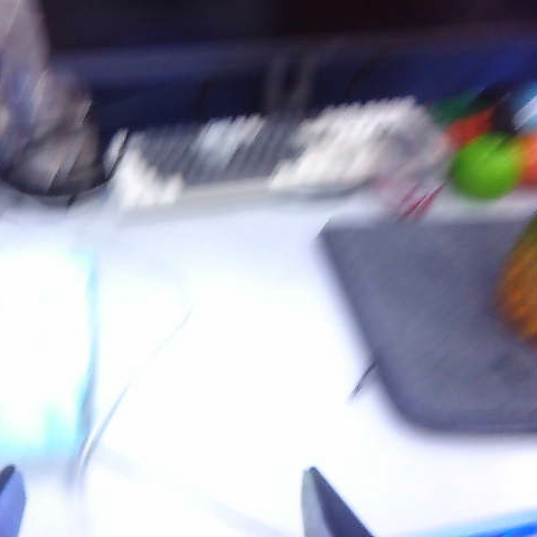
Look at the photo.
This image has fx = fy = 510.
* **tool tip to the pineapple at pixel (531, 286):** 0.435 m.
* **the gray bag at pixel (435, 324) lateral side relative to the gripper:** Right.
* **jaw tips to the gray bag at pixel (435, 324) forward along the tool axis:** 0.306 m.
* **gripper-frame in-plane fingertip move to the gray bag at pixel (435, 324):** Right by 0.205 m / down by 0.180 m.
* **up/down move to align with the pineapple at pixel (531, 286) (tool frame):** Down by 0.140 m.
